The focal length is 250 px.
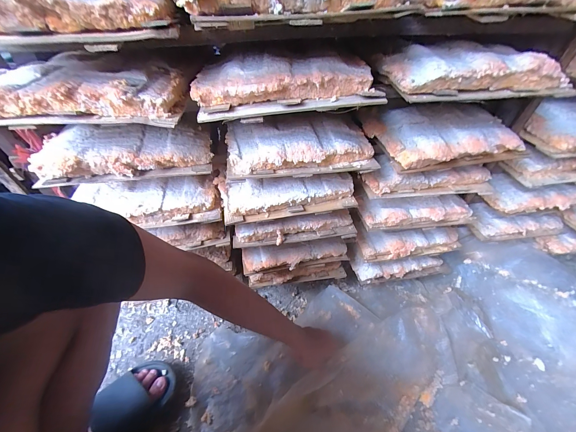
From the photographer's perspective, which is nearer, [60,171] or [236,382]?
[60,171]

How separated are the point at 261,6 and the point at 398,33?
215 mm

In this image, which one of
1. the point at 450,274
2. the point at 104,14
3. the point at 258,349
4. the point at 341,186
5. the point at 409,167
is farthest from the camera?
the point at 450,274

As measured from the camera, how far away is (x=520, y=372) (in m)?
0.474

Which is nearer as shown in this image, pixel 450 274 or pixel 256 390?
pixel 256 390

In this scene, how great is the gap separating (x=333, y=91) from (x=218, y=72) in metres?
0.143

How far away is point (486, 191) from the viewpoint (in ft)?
1.440

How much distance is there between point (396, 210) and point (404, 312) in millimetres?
232

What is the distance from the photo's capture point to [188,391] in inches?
19.50

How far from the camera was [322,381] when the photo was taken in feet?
1.557

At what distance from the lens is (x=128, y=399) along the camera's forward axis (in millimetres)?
444

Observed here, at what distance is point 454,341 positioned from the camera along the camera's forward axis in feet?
1.658

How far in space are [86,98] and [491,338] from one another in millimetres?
752

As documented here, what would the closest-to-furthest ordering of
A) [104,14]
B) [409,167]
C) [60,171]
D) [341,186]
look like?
1. [104,14]
2. [60,171]
3. [409,167]
4. [341,186]

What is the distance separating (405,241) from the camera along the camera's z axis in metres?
0.535

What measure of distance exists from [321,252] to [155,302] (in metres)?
0.428

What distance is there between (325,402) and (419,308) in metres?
0.269

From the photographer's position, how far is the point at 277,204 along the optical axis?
15.58 inches

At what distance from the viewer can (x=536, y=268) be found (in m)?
0.569

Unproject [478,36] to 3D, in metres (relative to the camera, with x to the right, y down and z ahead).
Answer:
(0.253, -0.239, 0.333)

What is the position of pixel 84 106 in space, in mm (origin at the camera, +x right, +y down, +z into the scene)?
(-213, -115, 262)

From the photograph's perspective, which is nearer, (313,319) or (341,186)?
(341,186)

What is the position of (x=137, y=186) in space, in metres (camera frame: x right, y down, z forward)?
(-0.240, -0.047, 0.399)
